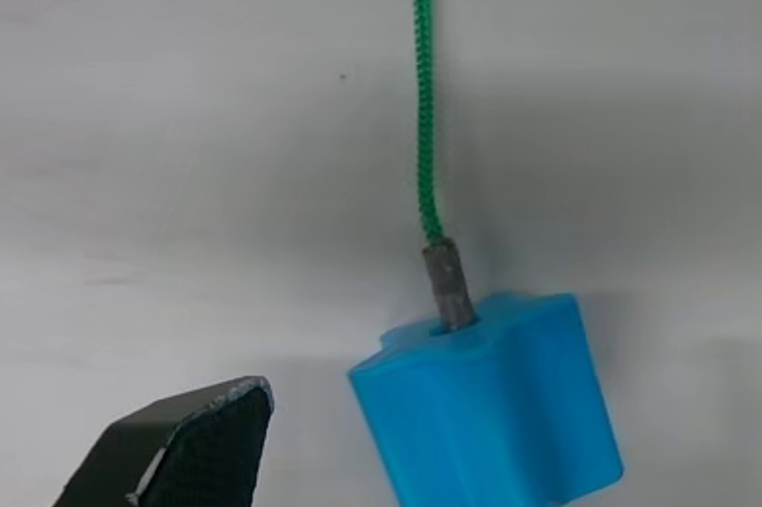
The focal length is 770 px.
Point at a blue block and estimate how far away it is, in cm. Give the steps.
Position in the image: (488, 417)
Edges: (387, 466), (600, 392)
Apparent size = √((600 - 387)² + (466 - 392)²) = 225 px
True size ≈ 3.1 cm
Depth = focal length · true size / apparent size = 770 · 3.1 / 225 = 10.6 cm
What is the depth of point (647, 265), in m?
0.124
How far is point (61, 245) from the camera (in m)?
0.113
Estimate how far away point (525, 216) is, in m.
0.120
